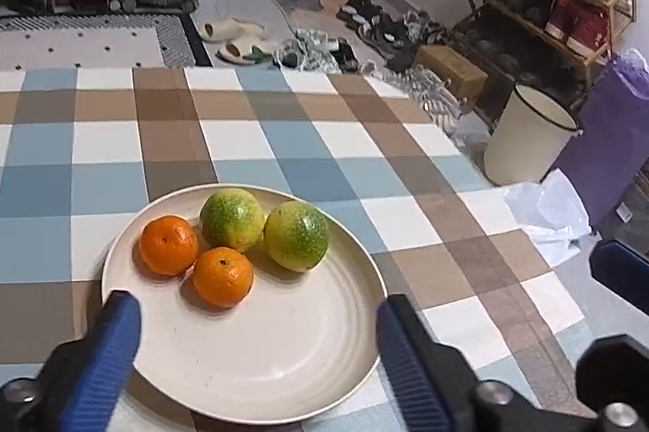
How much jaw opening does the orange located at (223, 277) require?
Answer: 4.0 cm.
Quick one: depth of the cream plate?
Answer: 29.7 cm.
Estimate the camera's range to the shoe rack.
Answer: 114.1 cm.
